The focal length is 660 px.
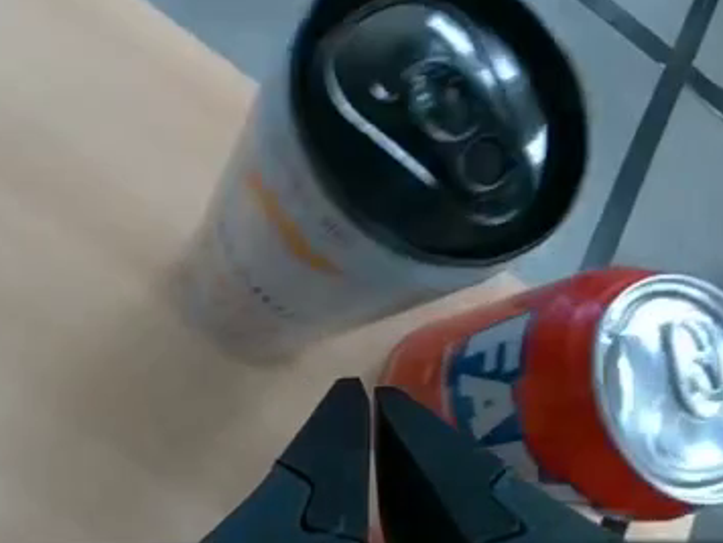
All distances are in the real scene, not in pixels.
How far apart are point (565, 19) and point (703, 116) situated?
479mm

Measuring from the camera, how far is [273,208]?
0.124m

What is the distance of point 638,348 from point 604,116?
5.546 ft

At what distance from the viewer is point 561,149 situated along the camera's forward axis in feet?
0.376

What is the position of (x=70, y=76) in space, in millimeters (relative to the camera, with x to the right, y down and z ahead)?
(-109, -73, 241)

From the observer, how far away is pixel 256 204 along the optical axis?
132mm

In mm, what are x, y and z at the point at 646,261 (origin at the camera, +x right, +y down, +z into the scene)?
(698, -23, 1655)

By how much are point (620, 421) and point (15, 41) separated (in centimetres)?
23.6

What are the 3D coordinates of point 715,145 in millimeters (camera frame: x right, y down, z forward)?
(952, -338, 1833)

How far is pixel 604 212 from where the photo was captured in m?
1.634

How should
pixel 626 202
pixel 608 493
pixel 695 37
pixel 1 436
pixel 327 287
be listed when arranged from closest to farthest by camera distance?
pixel 327 287, pixel 608 493, pixel 1 436, pixel 626 202, pixel 695 37

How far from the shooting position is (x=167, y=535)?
0.219 m

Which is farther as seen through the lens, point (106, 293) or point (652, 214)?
point (652, 214)

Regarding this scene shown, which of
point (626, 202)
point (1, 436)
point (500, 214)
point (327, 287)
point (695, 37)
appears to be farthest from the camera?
point (695, 37)

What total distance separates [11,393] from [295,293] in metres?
0.127

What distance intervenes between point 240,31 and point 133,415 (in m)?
1.289

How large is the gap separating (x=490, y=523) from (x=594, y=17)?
1.919 metres

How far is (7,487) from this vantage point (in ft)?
0.673

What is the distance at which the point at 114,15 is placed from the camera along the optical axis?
25.3cm

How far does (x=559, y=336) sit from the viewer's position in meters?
0.159

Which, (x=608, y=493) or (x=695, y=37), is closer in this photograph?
(x=608, y=493)

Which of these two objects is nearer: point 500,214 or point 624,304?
point 500,214

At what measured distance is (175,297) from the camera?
0.237m
